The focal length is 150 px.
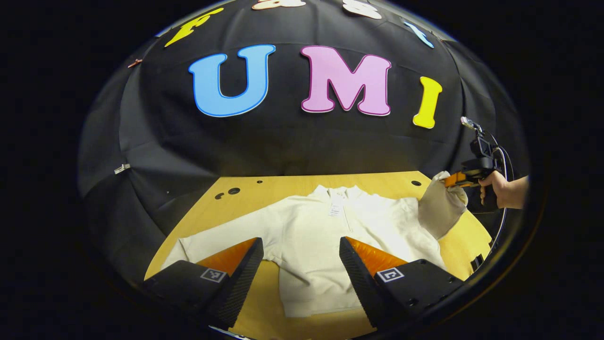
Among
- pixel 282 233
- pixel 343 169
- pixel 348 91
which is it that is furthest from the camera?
pixel 343 169

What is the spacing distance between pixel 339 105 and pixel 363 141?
0.636 feet

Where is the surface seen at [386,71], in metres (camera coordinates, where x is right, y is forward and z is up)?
(0.317, 0.366, 0.433)

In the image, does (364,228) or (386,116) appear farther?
(386,116)

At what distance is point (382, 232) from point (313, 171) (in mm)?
423

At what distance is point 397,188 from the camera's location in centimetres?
53.9

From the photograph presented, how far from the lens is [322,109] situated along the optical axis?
478 millimetres

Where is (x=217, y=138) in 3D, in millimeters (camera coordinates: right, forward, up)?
(-345, 541, 167)

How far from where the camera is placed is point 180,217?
1.826 ft

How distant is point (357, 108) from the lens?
1.546 feet

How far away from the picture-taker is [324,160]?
63.0cm

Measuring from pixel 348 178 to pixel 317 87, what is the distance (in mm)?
441

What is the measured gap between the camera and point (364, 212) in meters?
0.416

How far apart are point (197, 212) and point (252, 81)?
1.831 ft

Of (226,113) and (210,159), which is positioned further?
(210,159)

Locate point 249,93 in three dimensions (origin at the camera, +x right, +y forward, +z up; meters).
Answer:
(-0.176, 0.429, 0.311)

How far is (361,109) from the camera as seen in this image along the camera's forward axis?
470 mm

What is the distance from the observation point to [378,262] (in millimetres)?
86

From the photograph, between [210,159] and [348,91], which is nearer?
[348,91]

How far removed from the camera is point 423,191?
0.497 meters

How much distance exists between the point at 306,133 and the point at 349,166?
26.0cm

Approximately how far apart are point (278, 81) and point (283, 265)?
590 mm

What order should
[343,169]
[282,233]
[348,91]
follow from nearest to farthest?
[282,233]
[348,91]
[343,169]
